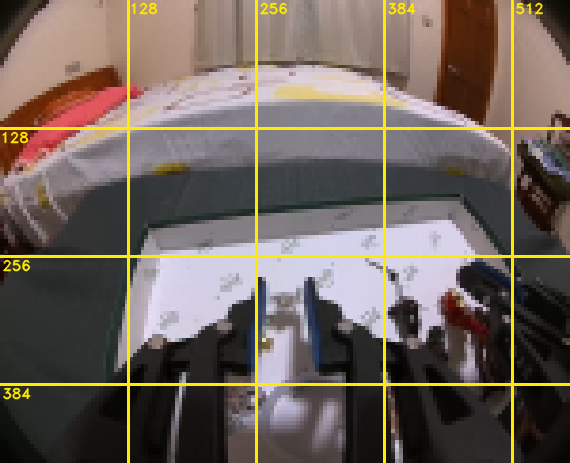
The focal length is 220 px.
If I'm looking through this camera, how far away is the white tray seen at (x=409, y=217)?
Approximately 7.9 inches.
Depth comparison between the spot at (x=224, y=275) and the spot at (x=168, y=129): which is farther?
The spot at (x=168, y=129).
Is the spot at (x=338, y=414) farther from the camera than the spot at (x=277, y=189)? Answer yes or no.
No.
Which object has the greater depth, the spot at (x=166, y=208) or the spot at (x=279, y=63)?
The spot at (x=279, y=63).
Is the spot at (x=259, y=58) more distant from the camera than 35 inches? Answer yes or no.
Yes.
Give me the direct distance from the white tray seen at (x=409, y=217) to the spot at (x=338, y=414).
Approximately 7.5 inches.
